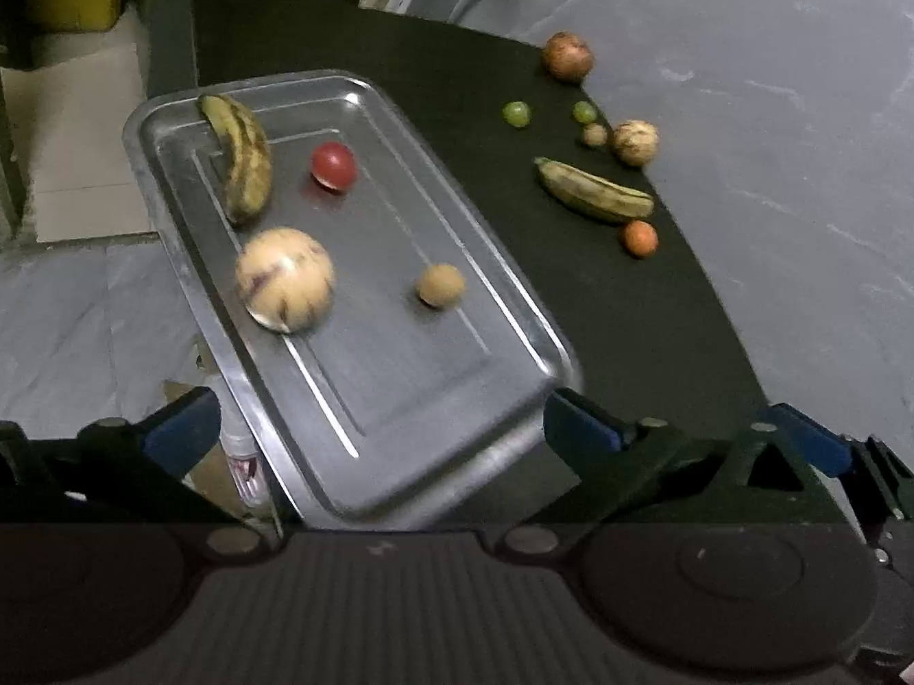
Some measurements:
Sweeping across the image from its left edge, which of the banana or the small brown fruit at (441, 285) would the gripper draw level with first?
Answer:
the banana
If I'm facing the camera, should I look to my right or left of the banana to find the small brown fruit at (441, 285)?
Answer:
left
Suppose the right arm holds the striped melon and the left arm holds the small brown fruit at (441, 285), each across its width. Which arm has its fingers farther apart, right arm or left arm?
Answer:
right arm
If a label said the striped melon is shorter than the small brown fruit at (441, 285), would the label be inaccurate?
Answer:
yes
Looking from the bottom of the picture upward, is the banana seen later than the small brown fruit at (441, 285)?
Answer:
yes
